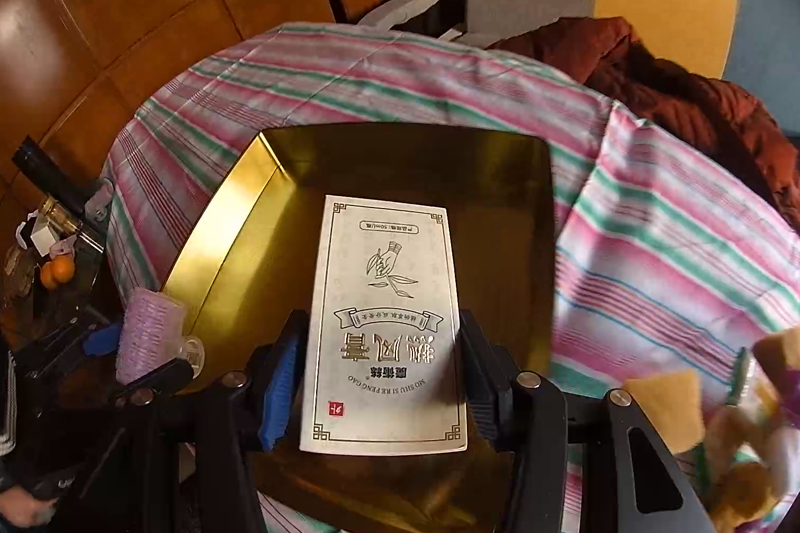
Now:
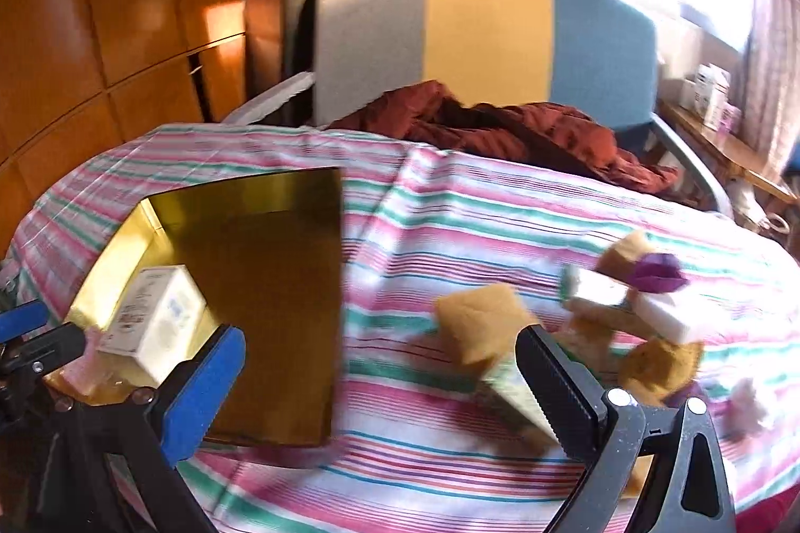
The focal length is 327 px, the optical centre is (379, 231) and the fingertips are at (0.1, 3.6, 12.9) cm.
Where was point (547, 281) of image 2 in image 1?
[720, 355]
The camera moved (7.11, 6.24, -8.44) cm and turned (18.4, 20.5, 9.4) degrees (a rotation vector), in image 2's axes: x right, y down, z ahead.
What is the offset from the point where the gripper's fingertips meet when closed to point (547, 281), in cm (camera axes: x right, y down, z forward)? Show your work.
Same point in image 1: (720, 355)
Lens distortion: too large to triangulate
Depth by eye ≈ 27.8 cm
Right of the camera ≈ 15.9 cm
Down from the camera ≈ 4.8 cm
From the fingertips = (right, down, depth) − fingertips = (15.9, 4.8, 27.8) − (0.1, 3.6, 12.9) = (15.8, 1.2, 14.9) cm
Is that point where the fingertips would close? no
